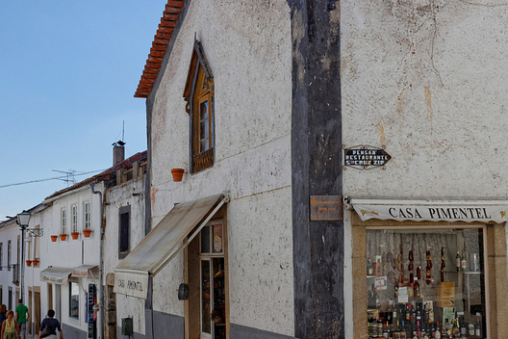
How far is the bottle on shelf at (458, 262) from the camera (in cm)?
860.2
